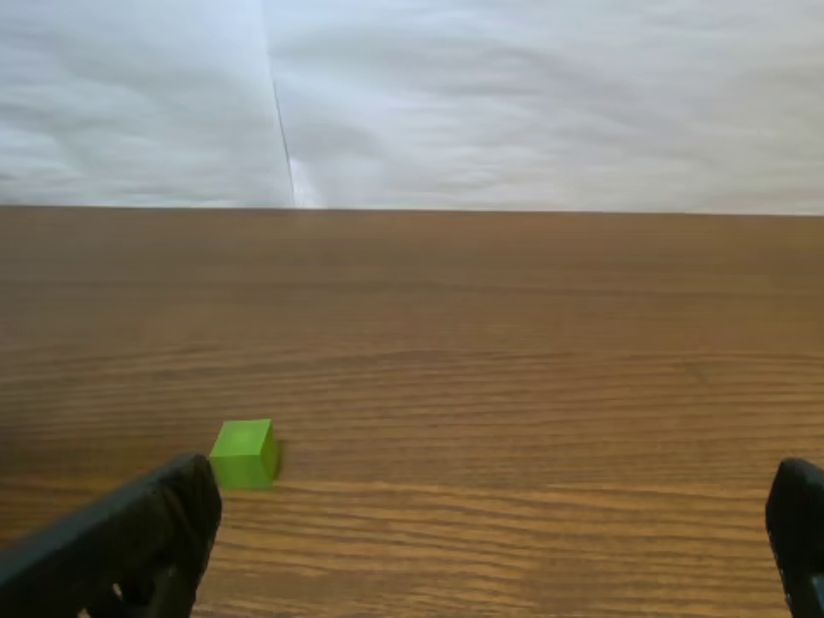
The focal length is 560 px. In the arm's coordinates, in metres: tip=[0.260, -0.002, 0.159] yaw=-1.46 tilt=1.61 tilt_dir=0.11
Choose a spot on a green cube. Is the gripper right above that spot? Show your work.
Green cube: pixel (244, 454)
Spot straight below the gripper: below the picture
Error right in the picture ≈ -0.140 m
Error up in the picture ≈ 0.134 m
Picture right, in the arm's axes = (cos(yaw), sin(yaw)) = (cos(-1.46), sin(-1.46)) = (0.111, -0.994)
Picture up, in the arm's axes = (-sin(yaw), cos(yaw)) = (0.994, 0.111)
Move = error right * picture right + error up * picture up = -0.140 * (0.111, -0.994) + 0.134 * (0.994, 0.111) = (0.118, 0.154) m
New position = tip + move = (0.260, -0.002) + (0.118, 0.154) = (0.378, 0.152) m
Length of the move = sqrt(0.118^2 + 0.154^2) = 0.194 m
Lined up (within 0.02 m)? 0.194 >= 0.02, so no
